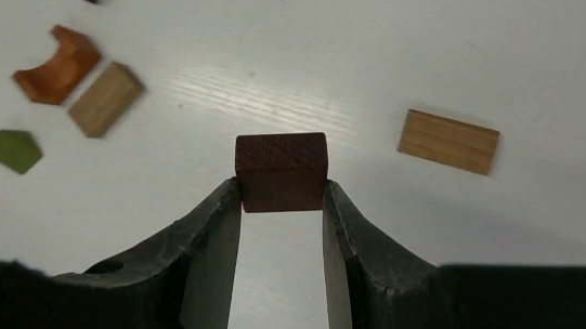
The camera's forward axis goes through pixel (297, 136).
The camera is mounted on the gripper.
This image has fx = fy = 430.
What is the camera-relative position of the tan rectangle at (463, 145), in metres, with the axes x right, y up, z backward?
(0.107, -0.006, -0.275)
